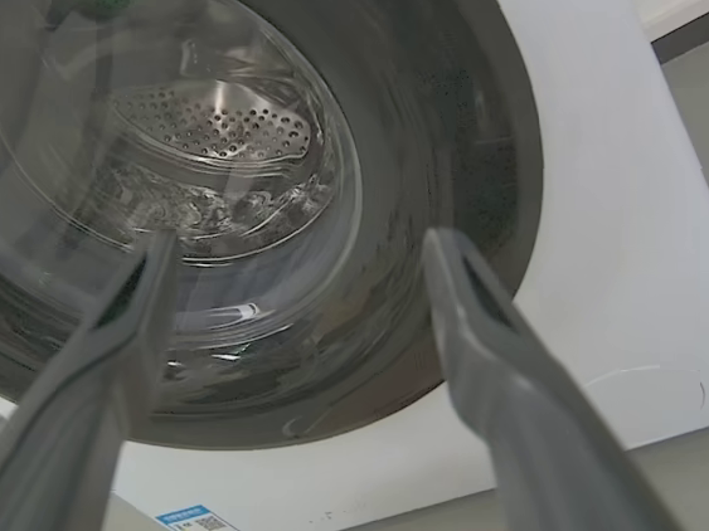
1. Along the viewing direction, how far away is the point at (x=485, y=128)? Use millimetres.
333
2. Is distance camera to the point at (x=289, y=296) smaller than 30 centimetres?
nope
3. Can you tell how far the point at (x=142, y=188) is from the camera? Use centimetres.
48
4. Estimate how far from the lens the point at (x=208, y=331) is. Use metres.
0.50
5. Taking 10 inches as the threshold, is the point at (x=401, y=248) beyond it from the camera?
yep
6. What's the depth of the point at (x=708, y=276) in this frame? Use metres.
0.47
